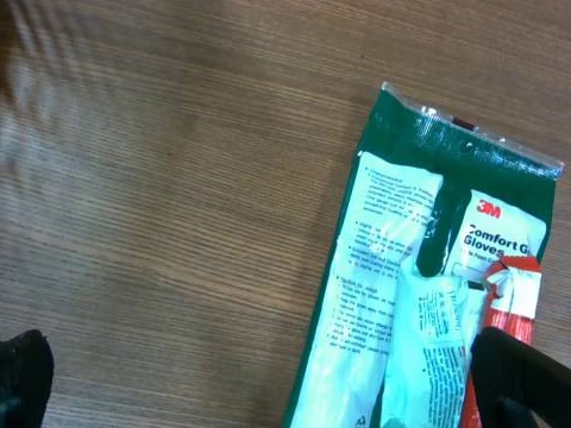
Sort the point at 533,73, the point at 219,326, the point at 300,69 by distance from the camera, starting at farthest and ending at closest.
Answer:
the point at 533,73
the point at 300,69
the point at 219,326

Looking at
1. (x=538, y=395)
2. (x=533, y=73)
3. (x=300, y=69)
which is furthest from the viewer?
(x=533, y=73)

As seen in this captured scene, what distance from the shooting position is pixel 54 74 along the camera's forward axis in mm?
223

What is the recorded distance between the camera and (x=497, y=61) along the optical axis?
28.1cm

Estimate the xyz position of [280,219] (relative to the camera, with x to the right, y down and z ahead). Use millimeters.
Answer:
(-3, 3, 235)

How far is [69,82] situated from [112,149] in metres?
0.048

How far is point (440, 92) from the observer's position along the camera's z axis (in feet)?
0.881

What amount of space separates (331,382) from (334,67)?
194 millimetres

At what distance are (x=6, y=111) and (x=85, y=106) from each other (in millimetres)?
43

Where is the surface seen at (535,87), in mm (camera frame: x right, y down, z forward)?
(181, -91, 283)

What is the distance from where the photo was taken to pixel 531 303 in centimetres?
19.8

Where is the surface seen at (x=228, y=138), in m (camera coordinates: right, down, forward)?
(-0.035, -0.046, 0.236)

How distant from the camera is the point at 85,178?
21.7cm

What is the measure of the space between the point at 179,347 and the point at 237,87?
0.160 meters

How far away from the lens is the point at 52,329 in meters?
0.203

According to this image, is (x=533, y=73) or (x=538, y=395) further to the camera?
(x=533, y=73)

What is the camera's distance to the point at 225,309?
221 mm

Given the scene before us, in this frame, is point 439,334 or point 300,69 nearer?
point 439,334

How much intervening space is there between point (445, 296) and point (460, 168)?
89 millimetres

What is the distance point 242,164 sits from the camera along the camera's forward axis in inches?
9.26

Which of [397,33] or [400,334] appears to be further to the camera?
[397,33]

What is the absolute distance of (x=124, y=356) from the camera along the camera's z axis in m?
0.208

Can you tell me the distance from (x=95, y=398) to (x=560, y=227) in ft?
1.025
